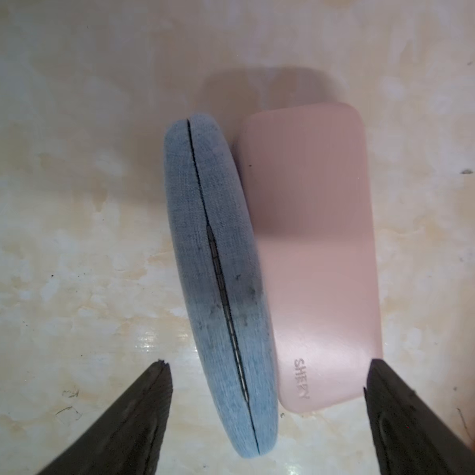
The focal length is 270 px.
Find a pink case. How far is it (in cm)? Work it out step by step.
Location: (301, 147)
Endpoints: (294, 107), (337, 402)
Span in pixels = √((337 − 294)² + (402 − 107)²) = 298 px
Physical span ≈ 15.4 cm
Distance = focal length × physical span / span in pixels = 270 × 15.4 / 298 = 14.0 cm
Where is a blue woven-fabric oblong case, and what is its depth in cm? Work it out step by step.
Location: (209, 220)
Endpoints: (183, 294), (260, 278)
Span in pixels = √((260 − 183)² + (294 − 278)²) = 79 px
Physical span ≈ 3.1 cm
Distance = focal length × physical span / span in pixels = 270 × 3.1 / 79 = 10.6 cm
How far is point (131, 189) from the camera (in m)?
0.150
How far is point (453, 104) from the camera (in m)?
0.165
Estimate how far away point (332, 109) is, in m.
0.128
